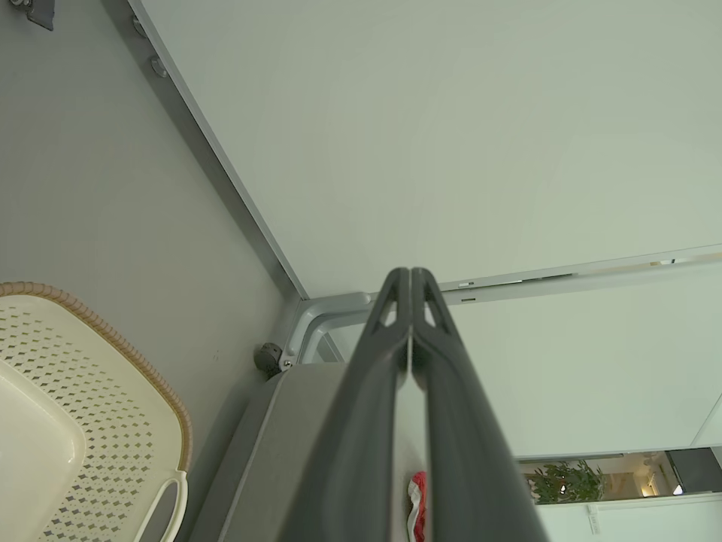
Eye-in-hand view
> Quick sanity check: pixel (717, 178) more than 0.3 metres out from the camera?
Yes
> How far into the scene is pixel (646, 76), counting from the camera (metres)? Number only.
0.520
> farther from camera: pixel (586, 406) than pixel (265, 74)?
Yes
